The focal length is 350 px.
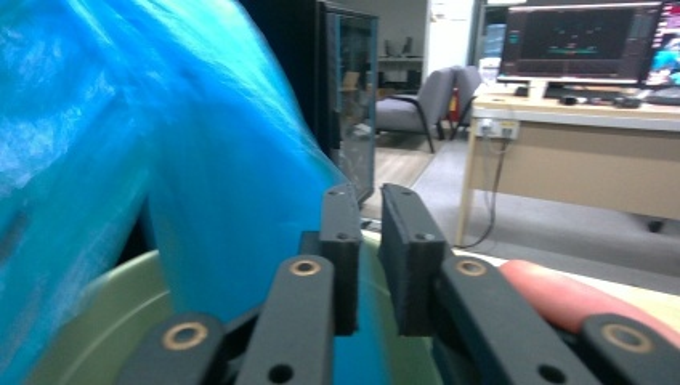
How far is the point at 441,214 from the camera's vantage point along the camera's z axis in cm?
217.3

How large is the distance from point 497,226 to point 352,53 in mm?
1275

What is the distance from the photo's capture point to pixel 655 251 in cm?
177.8

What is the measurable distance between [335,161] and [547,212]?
1451 mm

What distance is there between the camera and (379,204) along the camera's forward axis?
2.268 metres

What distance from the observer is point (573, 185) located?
1.492 meters

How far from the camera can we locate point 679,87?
155.0cm

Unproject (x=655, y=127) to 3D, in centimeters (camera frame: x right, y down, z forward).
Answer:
(118.2, -24.5, 128.8)

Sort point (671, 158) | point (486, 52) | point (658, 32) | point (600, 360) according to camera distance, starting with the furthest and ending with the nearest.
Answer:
point (486, 52) → point (658, 32) → point (671, 158) → point (600, 360)

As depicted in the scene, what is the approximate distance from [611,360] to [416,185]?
2.629 metres

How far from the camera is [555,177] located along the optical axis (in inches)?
59.38

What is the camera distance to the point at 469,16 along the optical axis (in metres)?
4.549

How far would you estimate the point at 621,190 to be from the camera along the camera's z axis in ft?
4.665

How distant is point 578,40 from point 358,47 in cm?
105.8

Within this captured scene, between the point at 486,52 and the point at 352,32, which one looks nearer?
the point at 352,32

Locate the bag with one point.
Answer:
(161, 161)

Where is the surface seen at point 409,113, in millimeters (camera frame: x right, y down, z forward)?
(694, -777, 3367)

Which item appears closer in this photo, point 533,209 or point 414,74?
point 533,209
